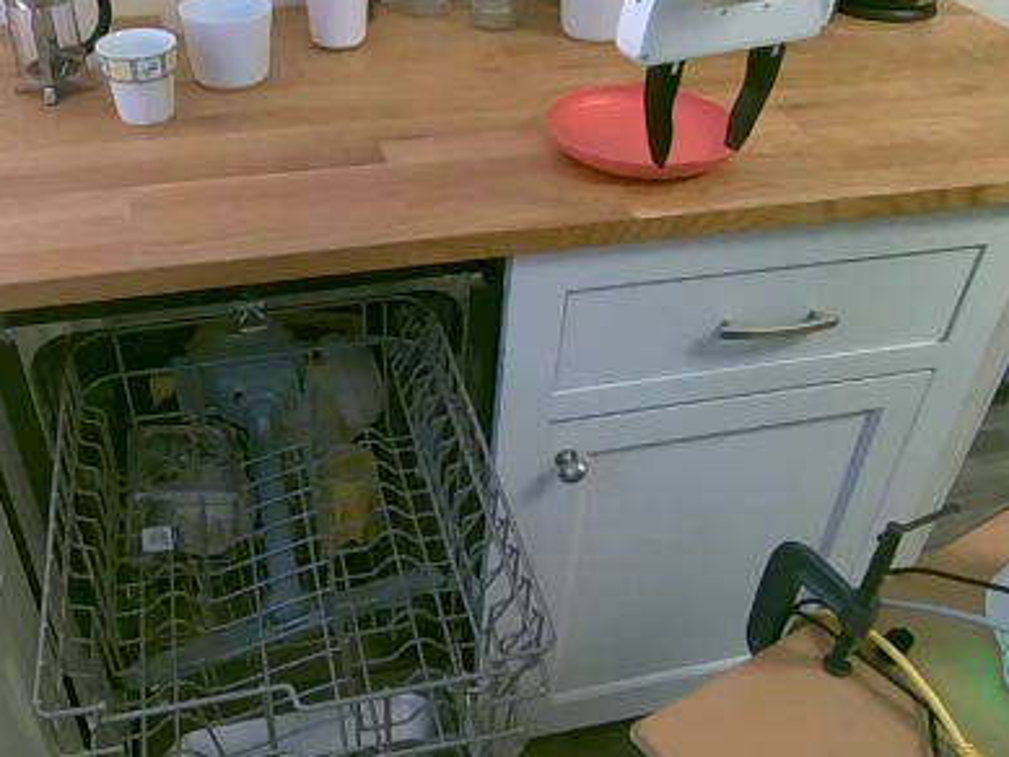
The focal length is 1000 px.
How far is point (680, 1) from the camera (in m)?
0.764
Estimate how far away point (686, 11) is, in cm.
76.9
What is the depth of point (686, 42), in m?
0.786
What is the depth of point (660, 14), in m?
0.760
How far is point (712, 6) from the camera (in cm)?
77.7
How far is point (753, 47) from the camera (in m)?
0.851
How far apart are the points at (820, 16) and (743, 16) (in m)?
0.085
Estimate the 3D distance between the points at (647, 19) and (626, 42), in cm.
2.7
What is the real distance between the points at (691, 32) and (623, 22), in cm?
5.4
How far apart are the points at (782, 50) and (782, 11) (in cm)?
4.2
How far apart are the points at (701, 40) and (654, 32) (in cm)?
4.9
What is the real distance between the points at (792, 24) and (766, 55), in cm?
3.1
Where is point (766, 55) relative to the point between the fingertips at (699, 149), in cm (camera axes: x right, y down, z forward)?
4.3, -6.8, -4.5
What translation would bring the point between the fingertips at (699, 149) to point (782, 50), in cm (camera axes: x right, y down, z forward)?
5.7, -7.4, -4.2
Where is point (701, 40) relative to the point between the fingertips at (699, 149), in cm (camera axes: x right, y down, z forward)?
-2.7, -6.6, -9.4
